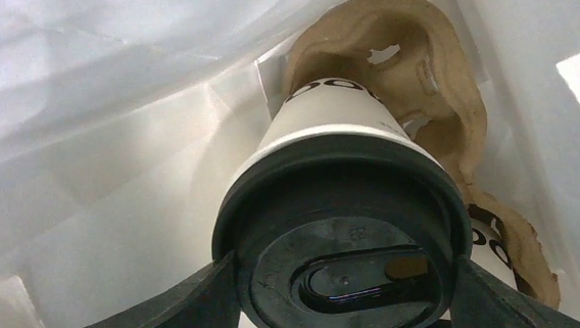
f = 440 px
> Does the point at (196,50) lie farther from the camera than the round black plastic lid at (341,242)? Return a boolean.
true
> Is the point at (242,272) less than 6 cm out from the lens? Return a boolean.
false
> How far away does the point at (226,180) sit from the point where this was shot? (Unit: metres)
The camera is 0.269 m from the point at (226,180).
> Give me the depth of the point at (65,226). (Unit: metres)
That's 0.237 m.
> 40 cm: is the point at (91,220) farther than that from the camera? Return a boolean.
false
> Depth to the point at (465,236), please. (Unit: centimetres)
Close to 12.5 cm.
